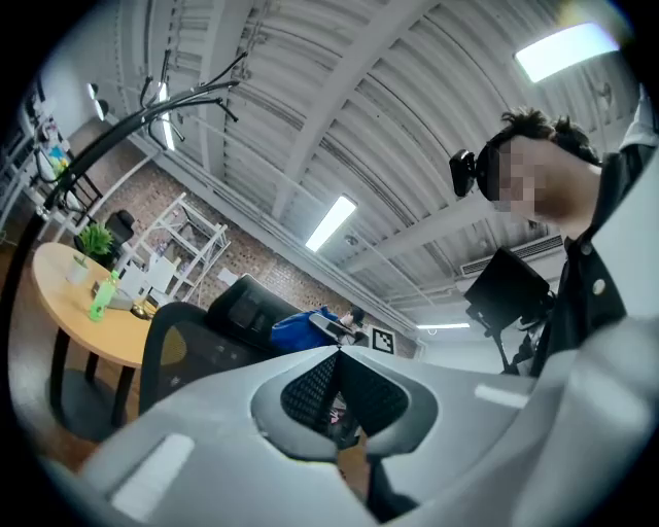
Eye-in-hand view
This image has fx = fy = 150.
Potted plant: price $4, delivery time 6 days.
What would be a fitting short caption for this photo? Fisheye wrist-camera view of a workshop-like office
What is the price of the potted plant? $4
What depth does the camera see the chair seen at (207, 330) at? About 0.9 ft
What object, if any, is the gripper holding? It doesn't appear to be holding anything.
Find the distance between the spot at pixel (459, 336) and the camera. About 9.9 ft
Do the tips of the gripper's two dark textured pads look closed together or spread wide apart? The tips look closed together.
